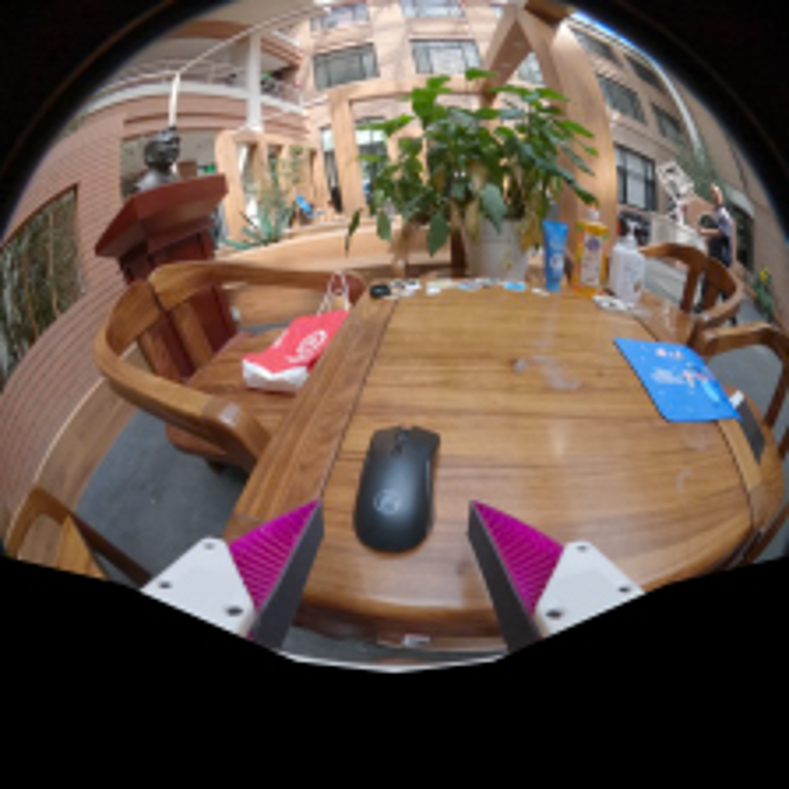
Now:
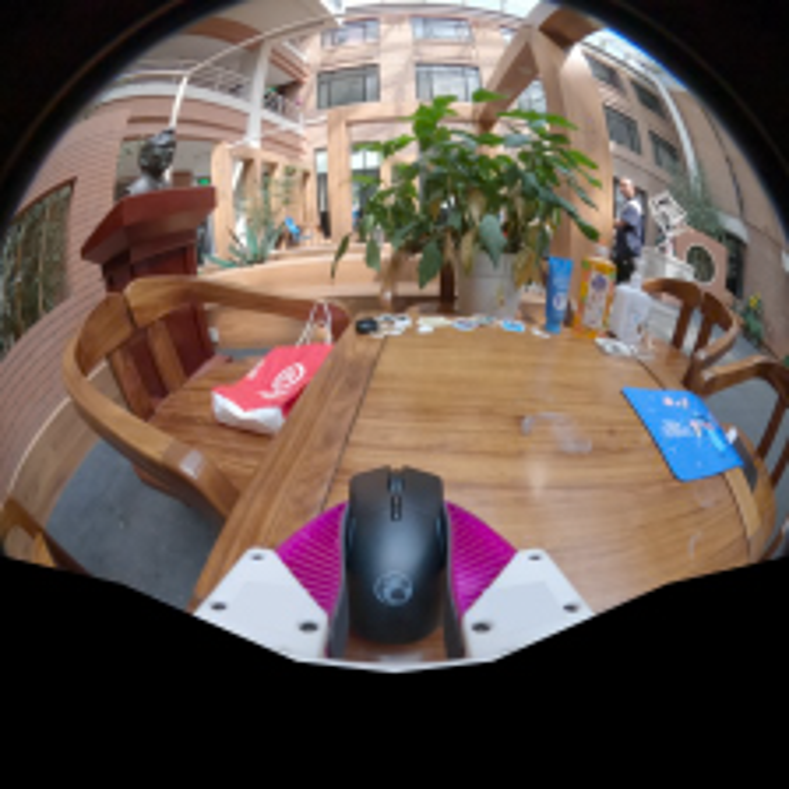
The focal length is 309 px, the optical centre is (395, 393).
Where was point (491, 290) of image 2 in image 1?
[498, 255]
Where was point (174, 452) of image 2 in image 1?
[213, 407]
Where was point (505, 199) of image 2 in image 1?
[506, 169]
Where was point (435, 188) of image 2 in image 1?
[437, 162]
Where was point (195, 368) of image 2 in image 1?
[220, 344]
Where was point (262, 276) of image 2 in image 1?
[278, 254]
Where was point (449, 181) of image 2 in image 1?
[450, 155]
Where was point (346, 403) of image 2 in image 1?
[363, 354]
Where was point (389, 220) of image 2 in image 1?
[396, 193]
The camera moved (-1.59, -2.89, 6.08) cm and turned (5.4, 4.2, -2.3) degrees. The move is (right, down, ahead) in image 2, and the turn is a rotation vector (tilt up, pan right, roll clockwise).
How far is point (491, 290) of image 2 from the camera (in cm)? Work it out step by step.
Match in image 1: (498, 255)
Lens distortion: too large to triangulate
Depth by eye ≈ 94.0 cm
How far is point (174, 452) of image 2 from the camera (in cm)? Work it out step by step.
Match in image 1: (213, 407)
Lens distortion: too large to triangulate
Depth by eye ≈ 30.2 cm
